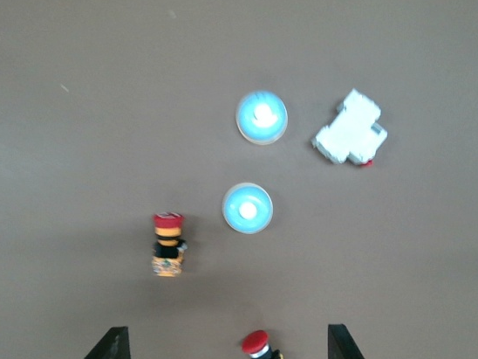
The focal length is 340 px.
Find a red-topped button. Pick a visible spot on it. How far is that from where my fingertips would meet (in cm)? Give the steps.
Where the fingertips would meet: at (228, 331), depth ≈ 16.4 cm
Red-topped button: at (255, 341), depth ≈ 43.5 cm
Ahead = object depth - fingertip depth = 43.5 - 16.4 = 27.1 cm
Right of the fingertips ≈ 1.7 cm
Down from the fingertips ≈ 11.3 cm
Straight-line distance = √(ahead² + right² + down²) = √(27.1² + 1.7² + 11.3²) = 29.4 cm
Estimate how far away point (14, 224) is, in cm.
44.6
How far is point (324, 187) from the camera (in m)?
0.442
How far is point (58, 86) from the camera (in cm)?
43.1
